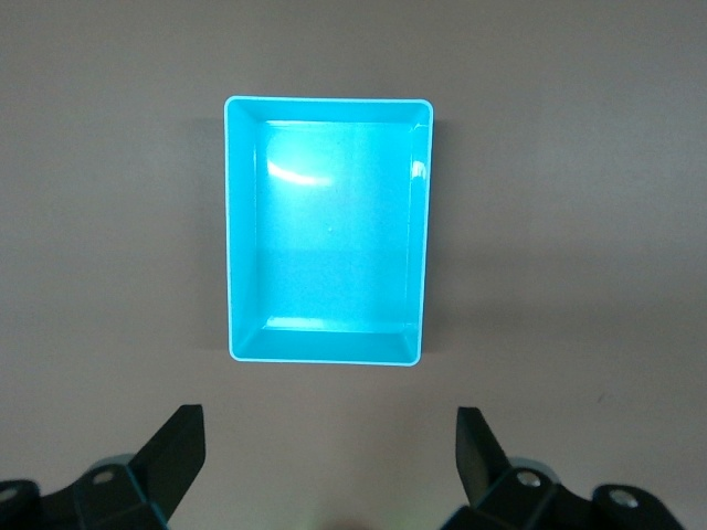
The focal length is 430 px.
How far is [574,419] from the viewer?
2.156 feet

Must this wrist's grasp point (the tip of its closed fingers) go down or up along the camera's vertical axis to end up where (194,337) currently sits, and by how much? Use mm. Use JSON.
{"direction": "down", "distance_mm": 39}

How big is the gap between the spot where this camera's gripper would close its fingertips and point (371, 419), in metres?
0.524

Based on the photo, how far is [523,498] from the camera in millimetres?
98

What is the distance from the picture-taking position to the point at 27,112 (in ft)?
1.942

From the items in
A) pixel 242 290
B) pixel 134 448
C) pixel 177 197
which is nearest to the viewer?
pixel 242 290

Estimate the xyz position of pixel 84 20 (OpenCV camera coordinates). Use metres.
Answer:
(-0.368, -0.337, 0.573)

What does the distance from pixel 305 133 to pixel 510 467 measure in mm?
549

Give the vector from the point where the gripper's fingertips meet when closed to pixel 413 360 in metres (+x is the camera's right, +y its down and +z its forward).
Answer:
(0.082, 0.052, 0.375)

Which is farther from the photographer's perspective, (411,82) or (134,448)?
(134,448)

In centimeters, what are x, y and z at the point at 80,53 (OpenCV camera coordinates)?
(-37.8, -29.5, 57.9)

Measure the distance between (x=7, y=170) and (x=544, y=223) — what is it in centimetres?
77.0

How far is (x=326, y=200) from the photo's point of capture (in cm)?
60.9

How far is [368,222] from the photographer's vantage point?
61.4cm

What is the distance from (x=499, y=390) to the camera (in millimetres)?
651

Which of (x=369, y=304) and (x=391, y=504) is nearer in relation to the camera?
(x=369, y=304)

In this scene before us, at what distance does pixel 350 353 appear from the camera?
0.565 metres

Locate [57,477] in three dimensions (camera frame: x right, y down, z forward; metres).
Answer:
(-0.478, 0.332, 0.679)

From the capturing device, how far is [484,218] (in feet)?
2.004

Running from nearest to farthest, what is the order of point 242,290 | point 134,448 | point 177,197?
point 242,290 → point 177,197 → point 134,448

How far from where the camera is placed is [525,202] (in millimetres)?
607

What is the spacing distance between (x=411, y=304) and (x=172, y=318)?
13.94 inches

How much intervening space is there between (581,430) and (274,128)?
64.6cm

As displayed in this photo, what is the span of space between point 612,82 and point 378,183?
1.142 ft

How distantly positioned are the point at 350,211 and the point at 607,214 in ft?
1.204

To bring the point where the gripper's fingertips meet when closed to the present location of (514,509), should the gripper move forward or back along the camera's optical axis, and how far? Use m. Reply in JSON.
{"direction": "back", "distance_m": 0.070}

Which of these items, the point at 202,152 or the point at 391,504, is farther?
the point at 391,504
